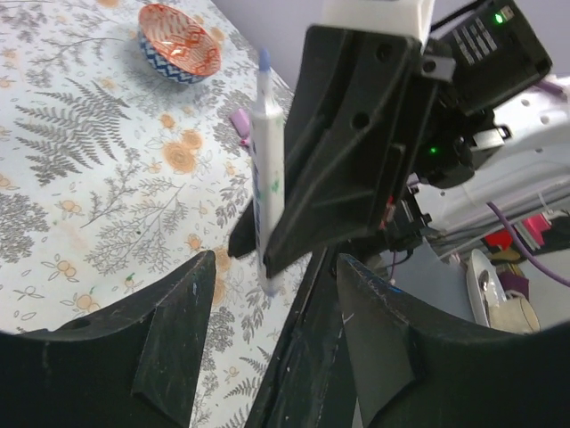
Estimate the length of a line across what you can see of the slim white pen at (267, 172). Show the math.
Physical size: about 1.2 cm
Edge pixels: (253, 172), (283, 172)
Size in pixels = 283 - 253 = 30 px
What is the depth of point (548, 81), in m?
0.305
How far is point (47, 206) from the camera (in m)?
0.316
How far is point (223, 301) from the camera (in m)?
0.394
